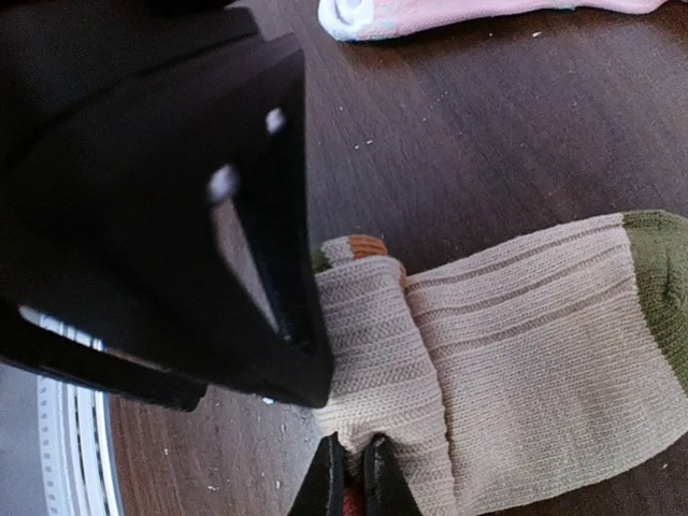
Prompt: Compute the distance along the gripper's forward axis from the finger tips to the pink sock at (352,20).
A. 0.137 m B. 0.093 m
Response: A

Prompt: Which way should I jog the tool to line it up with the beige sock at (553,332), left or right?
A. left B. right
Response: B

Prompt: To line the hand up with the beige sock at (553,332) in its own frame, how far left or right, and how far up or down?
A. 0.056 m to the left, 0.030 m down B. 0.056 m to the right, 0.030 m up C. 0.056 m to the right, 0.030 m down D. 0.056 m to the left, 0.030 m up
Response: B

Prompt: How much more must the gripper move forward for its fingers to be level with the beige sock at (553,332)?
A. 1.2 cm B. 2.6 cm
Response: A

